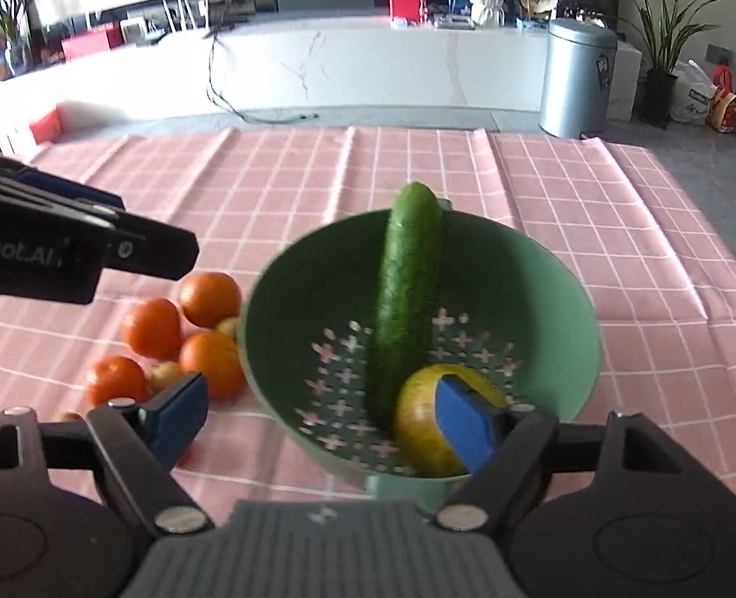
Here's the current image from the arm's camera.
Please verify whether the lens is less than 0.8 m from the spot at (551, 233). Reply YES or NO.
YES.
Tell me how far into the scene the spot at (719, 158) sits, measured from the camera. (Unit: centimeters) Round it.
About 147 cm.
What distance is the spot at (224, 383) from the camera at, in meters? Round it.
About 0.29 m.
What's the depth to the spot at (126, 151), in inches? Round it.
About 24 in.
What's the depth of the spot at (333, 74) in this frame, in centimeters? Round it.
About 161 cm.
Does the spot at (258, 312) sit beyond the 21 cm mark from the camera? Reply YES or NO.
YES.
